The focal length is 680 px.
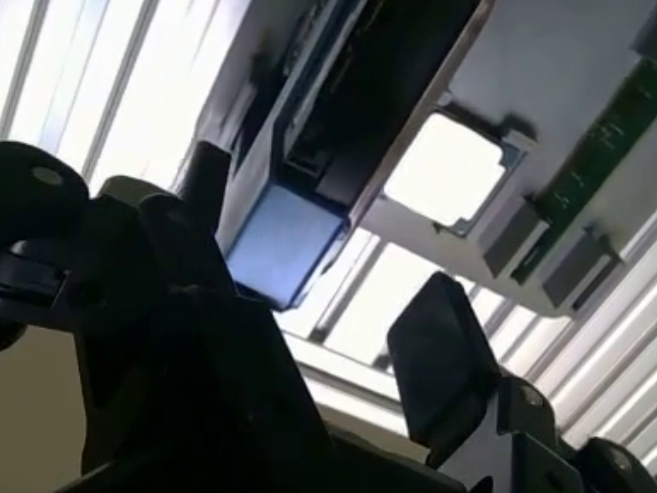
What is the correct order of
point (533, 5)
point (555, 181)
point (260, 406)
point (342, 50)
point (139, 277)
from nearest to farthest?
point (260, 406) → point (139, 277) → point (342, 50) → point (533, 5) → point (555, 181)

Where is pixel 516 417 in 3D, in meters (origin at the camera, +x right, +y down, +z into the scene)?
(0.030, 0.028, 0.110)

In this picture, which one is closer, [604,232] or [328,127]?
[328,127]

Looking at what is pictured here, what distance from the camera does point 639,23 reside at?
27.7 centimetres

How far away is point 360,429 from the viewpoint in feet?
1.24

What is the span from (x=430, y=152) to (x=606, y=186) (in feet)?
0.28

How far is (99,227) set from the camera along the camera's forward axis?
104 mm

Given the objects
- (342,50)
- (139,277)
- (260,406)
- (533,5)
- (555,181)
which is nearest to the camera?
(260,406)

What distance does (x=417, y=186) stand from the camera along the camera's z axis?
29.4 cm

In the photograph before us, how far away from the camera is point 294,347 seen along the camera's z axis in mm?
353

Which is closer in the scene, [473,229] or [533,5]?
[533,5]

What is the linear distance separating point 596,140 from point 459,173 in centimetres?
5.9

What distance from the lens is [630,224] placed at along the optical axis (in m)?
0.32

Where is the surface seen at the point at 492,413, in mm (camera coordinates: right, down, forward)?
(28, 28, 114)

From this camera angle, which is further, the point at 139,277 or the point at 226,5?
the point at 226,5

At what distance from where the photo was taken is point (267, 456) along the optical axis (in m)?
0.07

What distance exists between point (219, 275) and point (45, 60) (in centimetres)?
22.1

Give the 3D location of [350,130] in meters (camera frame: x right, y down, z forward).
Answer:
(0.005, -0.024, 0.143)

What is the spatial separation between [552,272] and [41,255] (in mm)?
266

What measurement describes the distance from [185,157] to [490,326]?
17.8 cm

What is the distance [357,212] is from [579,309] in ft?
0.66

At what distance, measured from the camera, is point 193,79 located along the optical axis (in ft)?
0.94

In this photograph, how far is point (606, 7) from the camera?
0.904ft
